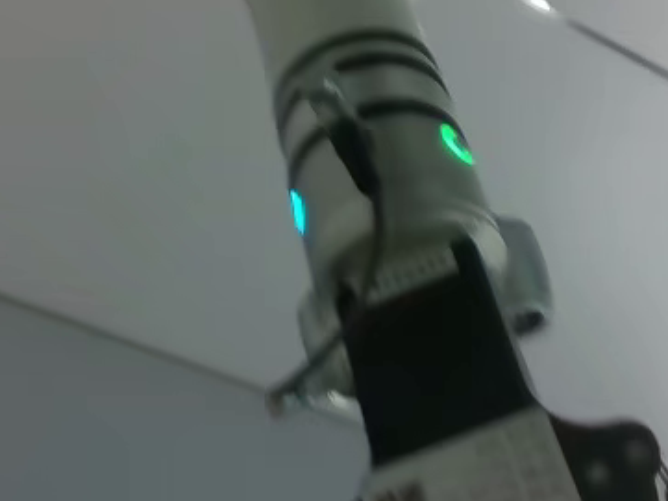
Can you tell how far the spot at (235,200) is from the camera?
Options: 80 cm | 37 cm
80 cm
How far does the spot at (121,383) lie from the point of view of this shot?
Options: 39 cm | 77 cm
77 cm
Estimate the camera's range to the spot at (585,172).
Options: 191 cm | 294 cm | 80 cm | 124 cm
80 cm
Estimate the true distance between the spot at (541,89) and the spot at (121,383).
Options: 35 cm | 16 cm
35 cm
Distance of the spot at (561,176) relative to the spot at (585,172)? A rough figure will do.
2 cm
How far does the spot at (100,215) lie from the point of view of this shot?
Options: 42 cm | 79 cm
79 cm
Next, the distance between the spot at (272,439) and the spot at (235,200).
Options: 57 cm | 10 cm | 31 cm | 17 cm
17 cm
